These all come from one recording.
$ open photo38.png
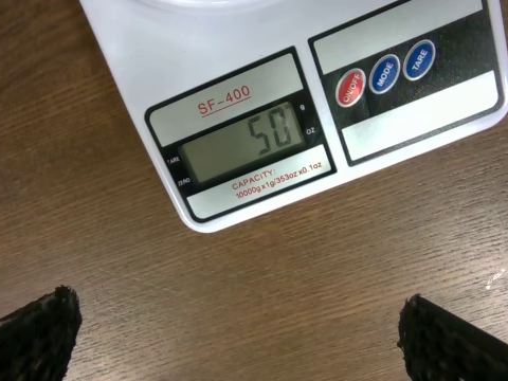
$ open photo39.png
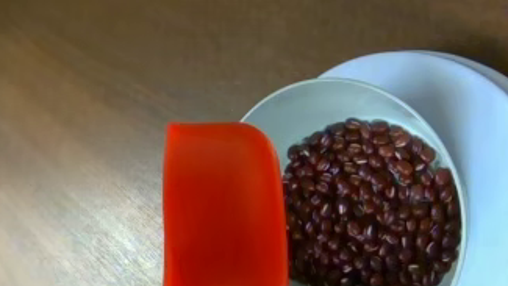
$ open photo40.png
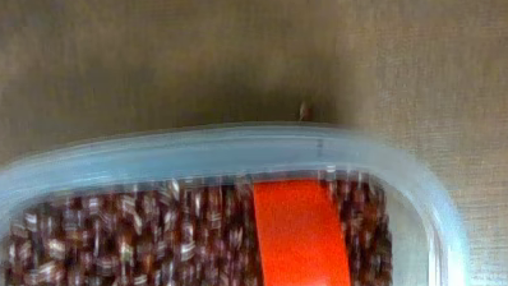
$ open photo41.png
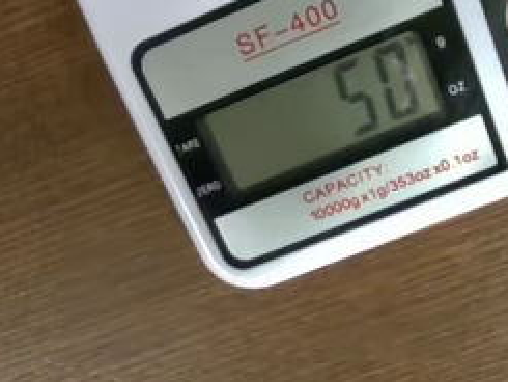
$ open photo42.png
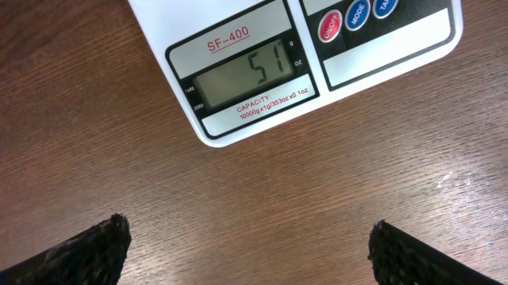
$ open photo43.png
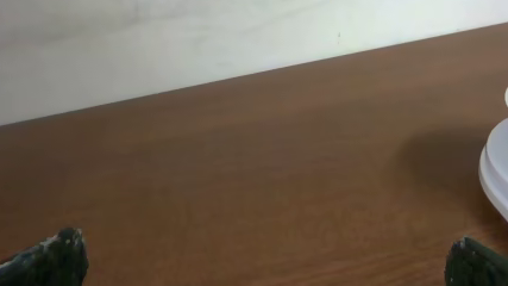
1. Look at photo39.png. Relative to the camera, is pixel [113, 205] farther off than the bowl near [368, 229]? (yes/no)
yes
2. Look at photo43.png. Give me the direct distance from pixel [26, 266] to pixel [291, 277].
0.233 m
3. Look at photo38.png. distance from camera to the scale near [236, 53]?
0.139 m
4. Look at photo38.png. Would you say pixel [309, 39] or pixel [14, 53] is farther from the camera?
pixel [14, 53]
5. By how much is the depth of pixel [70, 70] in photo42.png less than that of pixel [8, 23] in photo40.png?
0.028 m
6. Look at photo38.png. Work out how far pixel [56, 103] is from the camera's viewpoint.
0.166 m
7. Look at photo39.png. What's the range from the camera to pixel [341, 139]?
0.262 m
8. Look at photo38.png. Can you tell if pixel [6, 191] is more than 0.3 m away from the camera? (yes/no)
no
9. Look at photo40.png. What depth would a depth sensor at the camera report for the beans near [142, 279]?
0.143 m
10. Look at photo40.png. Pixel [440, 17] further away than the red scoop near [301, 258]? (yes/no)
yes
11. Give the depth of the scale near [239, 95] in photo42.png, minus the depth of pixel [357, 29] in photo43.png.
-0.435 m
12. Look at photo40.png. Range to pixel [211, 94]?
0.188 m
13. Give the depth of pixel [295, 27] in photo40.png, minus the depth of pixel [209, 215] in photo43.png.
-0.178 m
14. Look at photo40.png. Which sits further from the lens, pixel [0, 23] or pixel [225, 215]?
pixel [0, 23]
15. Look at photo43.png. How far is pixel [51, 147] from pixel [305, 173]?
0.364 m
